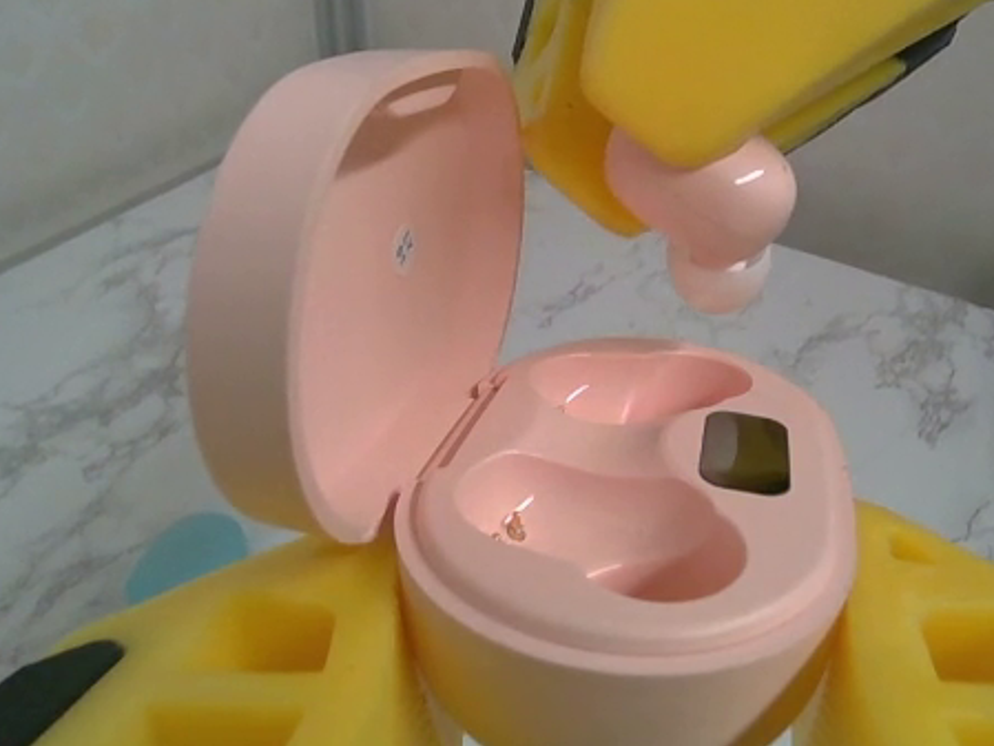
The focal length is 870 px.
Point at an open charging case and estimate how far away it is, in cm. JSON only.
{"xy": [623, 616], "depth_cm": 6.6}
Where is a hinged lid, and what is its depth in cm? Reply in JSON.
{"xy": [357, 317], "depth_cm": 8.3}
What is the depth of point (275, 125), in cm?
6.8
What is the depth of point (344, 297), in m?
0.080
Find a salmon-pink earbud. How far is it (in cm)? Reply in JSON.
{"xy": [716, 209], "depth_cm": 8.9}
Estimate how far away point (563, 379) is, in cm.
10.2
